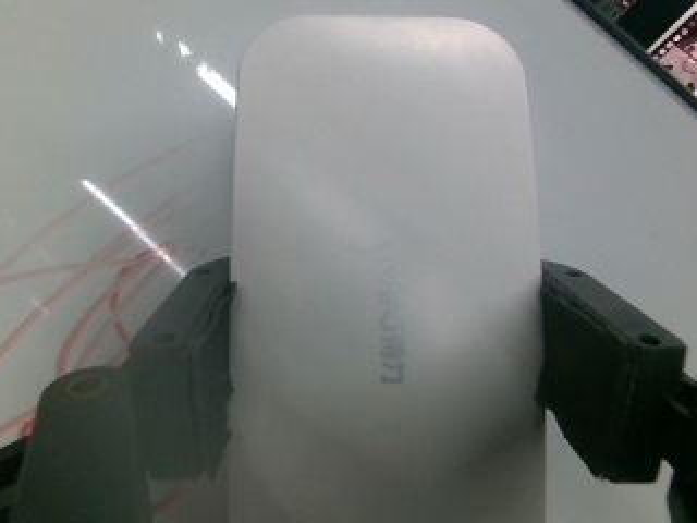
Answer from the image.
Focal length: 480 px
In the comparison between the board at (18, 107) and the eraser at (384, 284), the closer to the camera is the eraser.
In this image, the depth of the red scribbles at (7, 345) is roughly 11.3 centimeters.
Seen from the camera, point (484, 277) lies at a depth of 8.9 centimeters.
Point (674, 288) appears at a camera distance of 12.7 centimeters.
